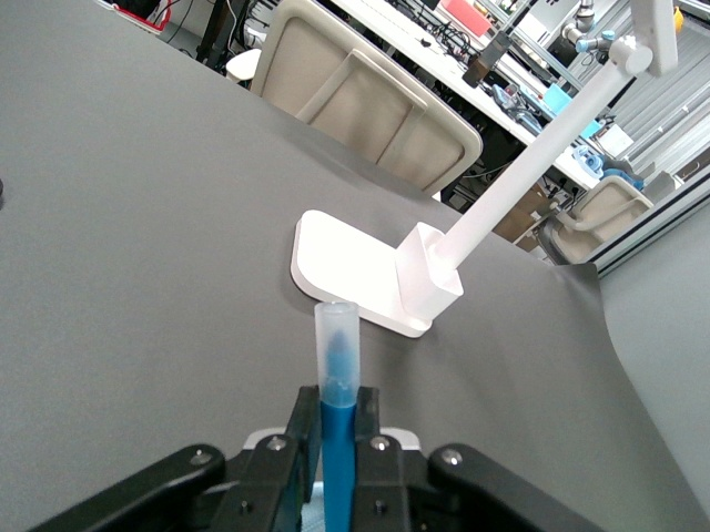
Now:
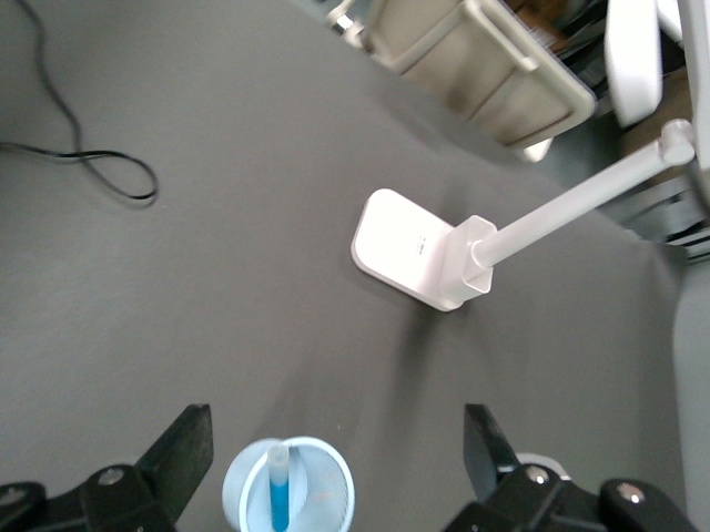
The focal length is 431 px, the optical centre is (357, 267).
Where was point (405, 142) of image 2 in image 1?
[322, 175]
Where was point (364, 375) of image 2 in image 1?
hidden
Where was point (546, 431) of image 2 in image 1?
[562, 462]
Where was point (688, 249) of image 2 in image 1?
[595, 264]
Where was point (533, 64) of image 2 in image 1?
[425, 102]
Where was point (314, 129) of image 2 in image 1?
[221, 154]
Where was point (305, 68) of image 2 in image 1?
[200, 101]
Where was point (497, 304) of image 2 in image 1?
[461, 330]
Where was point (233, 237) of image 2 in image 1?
[132, 260]
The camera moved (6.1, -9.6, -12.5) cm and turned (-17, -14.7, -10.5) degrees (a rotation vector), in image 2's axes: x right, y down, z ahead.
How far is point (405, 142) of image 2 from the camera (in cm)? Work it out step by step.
In image 1: (322, 175)
Lens distortion: small
With the camera's turn undone = (322, 175) rotated by (17, 14.7, 10.5) degrees = (469, 30)
Disparity in y = 30 - 142 = -112 px
Pixels from centre = 30 - 267 = -237 px
Depth = (focal length * move down - pixels from centre * move ahead) / disparity = (431 * (-9.6) - (-237) * (-12.5)) / (-112) = (-4137.6 - 2962.5) / (-112) = -7100.1 / (-112) = 63.4 cm
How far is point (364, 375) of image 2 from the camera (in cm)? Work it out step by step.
In image 1: hidden, so can't triangulate
Depth by eye ~ 48.3 cm
